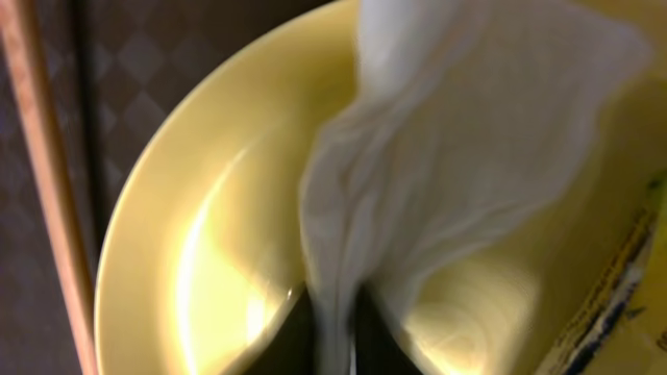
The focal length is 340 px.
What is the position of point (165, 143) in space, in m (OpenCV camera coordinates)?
(-0.041, -0.011, 0.084)

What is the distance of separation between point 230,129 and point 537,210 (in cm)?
8.3

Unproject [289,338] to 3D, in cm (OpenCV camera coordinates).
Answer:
(-0.8, 2.8, 6.2)

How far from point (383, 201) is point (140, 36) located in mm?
84

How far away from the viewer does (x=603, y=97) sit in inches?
3.07

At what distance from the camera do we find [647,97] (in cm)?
7.7

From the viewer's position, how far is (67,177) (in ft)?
0.354

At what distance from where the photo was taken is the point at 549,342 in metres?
0.093

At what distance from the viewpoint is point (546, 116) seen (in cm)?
8.1

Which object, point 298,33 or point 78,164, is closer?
point 298,33

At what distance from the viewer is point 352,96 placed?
3.38 inches

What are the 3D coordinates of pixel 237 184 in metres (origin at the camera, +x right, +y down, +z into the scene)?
(-0.027, 0.000, 0.096)

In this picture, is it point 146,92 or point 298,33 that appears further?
point 146,92

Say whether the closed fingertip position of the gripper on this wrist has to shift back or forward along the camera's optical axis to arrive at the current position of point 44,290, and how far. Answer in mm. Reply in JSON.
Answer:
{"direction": "forward", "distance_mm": 23}

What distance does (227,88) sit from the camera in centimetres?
8.1

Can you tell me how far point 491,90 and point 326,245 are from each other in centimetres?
5.6

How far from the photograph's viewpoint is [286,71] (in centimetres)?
8.1

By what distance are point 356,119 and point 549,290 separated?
7.0 centimetres

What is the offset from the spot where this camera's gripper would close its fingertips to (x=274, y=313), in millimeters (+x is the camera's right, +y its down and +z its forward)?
(-17, 4, 9)

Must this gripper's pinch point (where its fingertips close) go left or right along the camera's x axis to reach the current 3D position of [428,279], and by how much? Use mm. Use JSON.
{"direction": "right", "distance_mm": 27}

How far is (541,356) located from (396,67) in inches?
3.48

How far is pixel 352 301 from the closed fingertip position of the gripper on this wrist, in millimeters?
13

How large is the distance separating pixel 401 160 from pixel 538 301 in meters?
0.055

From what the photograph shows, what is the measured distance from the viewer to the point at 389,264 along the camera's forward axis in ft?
0.293

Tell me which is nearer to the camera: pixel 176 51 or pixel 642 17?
pixel 642 17
